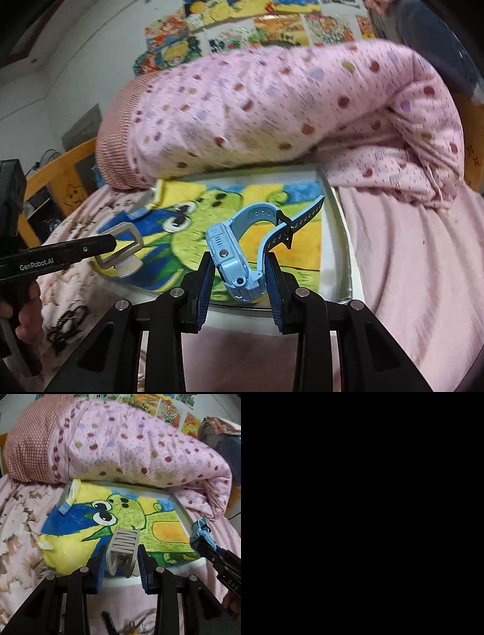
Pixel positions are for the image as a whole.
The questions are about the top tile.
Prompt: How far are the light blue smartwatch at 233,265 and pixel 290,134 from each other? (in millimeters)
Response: 211 mm.

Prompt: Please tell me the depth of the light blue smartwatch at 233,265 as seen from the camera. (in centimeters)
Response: 9.9 cm.

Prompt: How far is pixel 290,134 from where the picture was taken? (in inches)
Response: 9.5 in.

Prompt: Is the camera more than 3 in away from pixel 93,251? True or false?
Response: True.

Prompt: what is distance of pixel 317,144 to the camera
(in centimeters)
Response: 29.6 cm.

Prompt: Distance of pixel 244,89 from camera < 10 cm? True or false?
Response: False.

